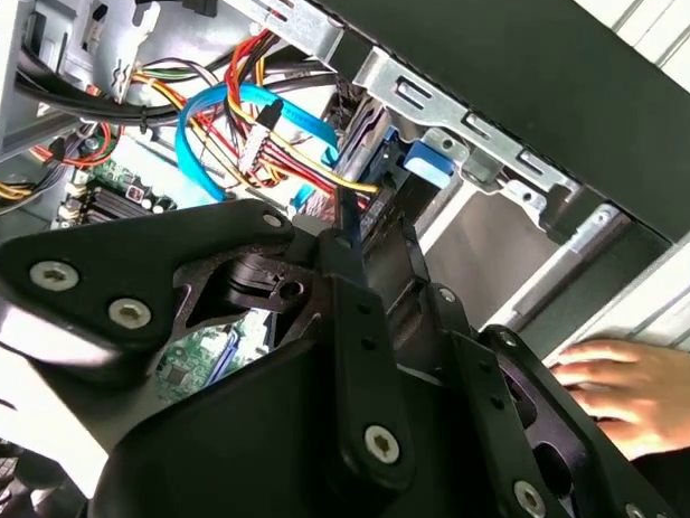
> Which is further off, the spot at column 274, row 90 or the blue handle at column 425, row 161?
the spot at column 274, row 90
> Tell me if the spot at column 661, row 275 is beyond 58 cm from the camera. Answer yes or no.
no
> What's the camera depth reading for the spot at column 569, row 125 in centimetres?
13.4 cm
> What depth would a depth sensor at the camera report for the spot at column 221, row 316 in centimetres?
10.5 cm
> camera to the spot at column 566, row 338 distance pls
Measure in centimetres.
17.4 cm
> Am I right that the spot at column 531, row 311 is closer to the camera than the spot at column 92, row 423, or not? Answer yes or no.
no
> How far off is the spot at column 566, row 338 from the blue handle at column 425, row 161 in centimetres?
9.1 cm
